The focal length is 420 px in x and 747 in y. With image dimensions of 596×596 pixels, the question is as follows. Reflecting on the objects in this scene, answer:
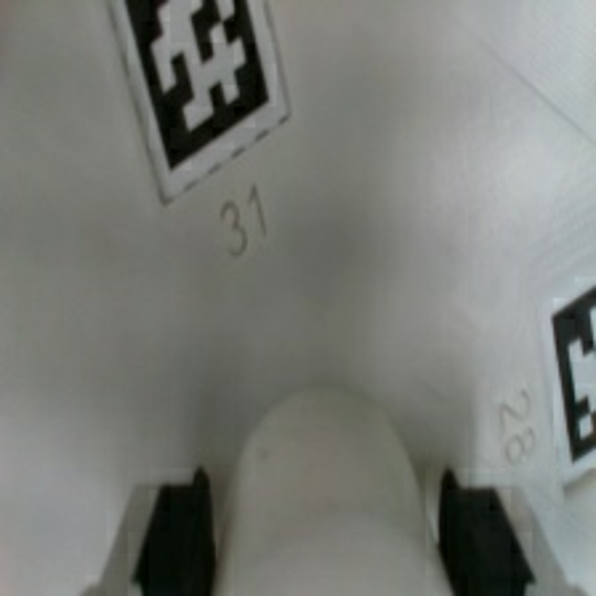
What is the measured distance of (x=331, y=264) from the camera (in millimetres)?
84

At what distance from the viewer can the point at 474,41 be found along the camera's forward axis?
7.8cm

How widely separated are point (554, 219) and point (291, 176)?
52 millimetres

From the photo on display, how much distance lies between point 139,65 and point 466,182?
63 millimetres

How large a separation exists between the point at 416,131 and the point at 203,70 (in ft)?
0.133

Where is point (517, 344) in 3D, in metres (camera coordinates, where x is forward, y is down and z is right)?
(0.087, 0.006, 0.044)

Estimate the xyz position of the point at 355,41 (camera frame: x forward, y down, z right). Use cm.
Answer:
(7.8, -2.6, 1.0)

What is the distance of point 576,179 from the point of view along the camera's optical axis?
3.25 inches

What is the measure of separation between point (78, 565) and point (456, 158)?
92mm

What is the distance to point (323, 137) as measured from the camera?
3.15 inches

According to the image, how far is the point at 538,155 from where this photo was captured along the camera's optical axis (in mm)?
82

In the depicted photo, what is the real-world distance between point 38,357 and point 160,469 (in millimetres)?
27

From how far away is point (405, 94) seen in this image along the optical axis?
0.260ft

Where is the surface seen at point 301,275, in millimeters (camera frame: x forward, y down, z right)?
(84, -2, 0)

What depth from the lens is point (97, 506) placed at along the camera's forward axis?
3.51 inches

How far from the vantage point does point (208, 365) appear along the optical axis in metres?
0.086

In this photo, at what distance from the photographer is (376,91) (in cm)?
7.9
